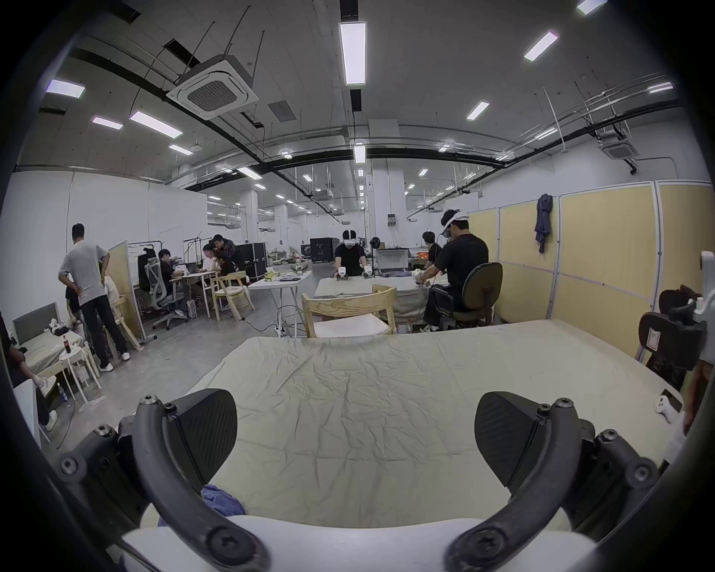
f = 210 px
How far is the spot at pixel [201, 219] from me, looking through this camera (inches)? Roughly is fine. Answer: Around 199in.
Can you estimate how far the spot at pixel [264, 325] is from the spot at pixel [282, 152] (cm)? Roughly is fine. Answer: Around 592cm.
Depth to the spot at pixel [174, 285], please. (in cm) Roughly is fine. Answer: Around 252cm.
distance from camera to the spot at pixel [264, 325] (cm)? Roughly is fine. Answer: Around 264cm.
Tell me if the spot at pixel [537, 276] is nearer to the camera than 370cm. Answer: Yes.
